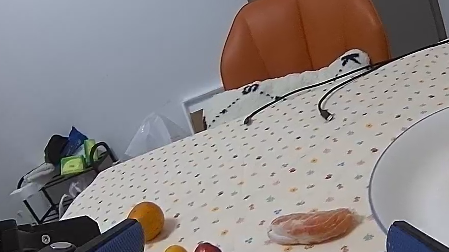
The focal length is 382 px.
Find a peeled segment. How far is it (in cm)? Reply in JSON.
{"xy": [312, 226], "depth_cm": 28.8}
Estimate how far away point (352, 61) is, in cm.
87.7
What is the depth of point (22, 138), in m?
2.017
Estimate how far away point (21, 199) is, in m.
1.873
